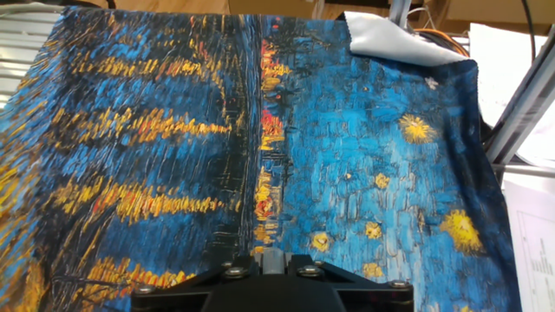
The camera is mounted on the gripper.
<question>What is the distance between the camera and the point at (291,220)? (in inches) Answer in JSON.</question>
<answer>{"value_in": 21.4}</answer>
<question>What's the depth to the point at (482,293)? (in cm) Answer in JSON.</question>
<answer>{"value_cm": 47.8}</answer>
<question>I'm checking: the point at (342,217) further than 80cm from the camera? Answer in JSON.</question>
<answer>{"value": false}</answer>
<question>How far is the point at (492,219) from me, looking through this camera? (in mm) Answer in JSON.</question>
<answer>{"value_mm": 527}</answer>
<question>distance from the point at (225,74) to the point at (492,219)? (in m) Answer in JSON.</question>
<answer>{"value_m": 0.488}</answer>
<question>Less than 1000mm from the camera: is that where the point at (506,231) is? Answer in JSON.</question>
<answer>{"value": true}</answer>
